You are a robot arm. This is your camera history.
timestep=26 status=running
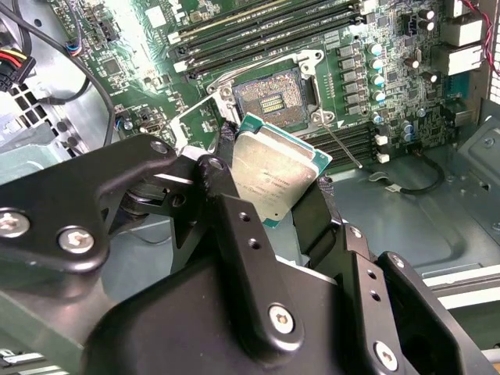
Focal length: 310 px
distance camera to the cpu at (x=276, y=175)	5.7 inches
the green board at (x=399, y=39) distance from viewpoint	9.8 inches
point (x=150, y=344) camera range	2.2 inches
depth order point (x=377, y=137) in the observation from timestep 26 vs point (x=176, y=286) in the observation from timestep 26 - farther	Point (x=377, y=137) in the observation from timestep 26
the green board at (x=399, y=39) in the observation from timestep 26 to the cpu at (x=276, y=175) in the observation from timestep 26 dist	7.5 inches
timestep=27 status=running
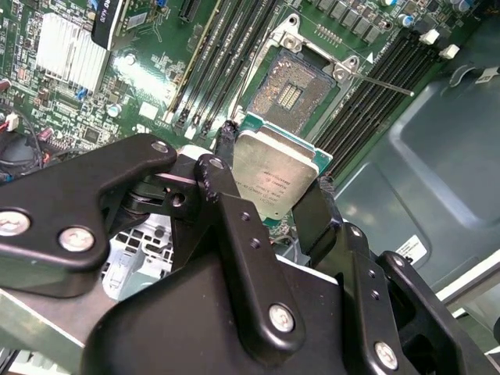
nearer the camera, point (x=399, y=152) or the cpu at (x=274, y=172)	The cpu at (x=274, y=172)
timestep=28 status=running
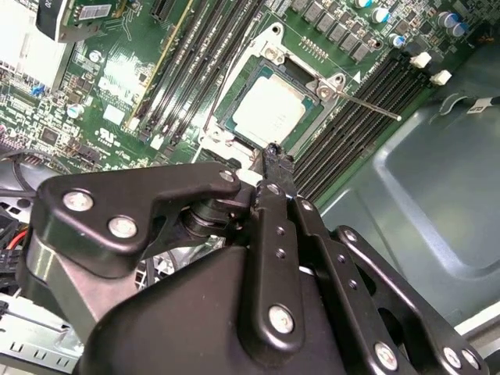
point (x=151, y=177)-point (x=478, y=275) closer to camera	Point (x=151, y=177)
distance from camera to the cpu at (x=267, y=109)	8.7 inches
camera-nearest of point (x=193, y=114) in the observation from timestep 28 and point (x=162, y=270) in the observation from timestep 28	Point (x=193, y=114) in the observation from timestep 28
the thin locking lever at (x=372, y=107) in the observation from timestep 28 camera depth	8.9 inches
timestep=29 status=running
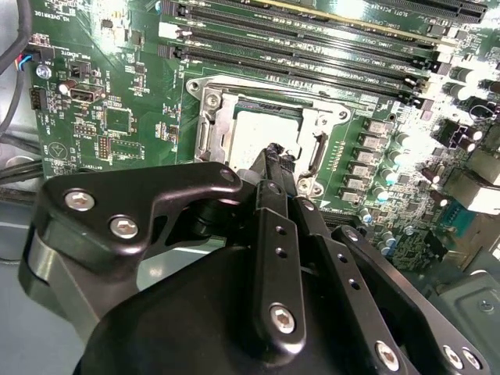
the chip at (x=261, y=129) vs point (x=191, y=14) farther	The chip at (x=261, y=129)
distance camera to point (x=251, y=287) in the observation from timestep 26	2.7 inches
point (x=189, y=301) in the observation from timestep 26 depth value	2.6 inches
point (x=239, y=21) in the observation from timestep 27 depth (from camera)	8.6 inches
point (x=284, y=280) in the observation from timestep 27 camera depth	2.9 inches
